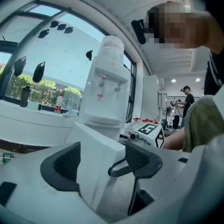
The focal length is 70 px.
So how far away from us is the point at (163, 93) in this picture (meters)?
around 1.68m

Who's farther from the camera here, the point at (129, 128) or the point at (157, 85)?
the point at (157, 85)

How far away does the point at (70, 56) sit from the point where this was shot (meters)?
around 0.69m

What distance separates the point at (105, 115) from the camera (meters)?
around 0.41m

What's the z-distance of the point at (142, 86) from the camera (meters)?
around 1.87m

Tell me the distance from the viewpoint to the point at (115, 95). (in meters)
around 0.44m

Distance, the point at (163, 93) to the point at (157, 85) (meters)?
around 0.30m

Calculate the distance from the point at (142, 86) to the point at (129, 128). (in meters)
around 1.39m

